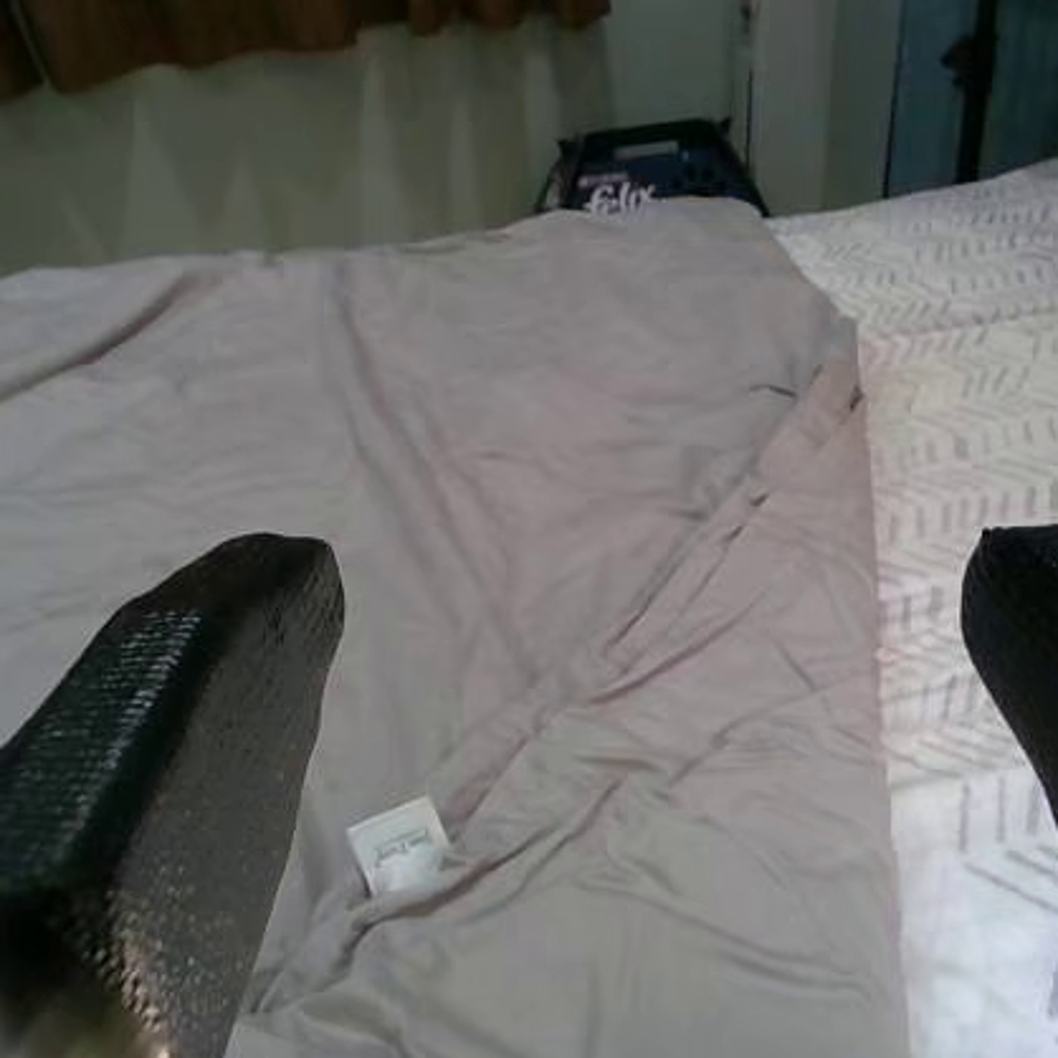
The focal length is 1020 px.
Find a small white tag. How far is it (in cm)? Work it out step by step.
Location: (398, 846)
Edge pixels: (360, 867), (444, 832)
Apparent size = √((444 - 360)² + (867 - 832)²) = 91 px
Real size ≈ 3.6 cm
Distance from the camera = focal length × real size / apparent size = 1020 × 3.6 / 91 = 40.4 cm
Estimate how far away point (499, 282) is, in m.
0.955
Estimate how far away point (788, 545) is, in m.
0.578
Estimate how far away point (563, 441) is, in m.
0.718
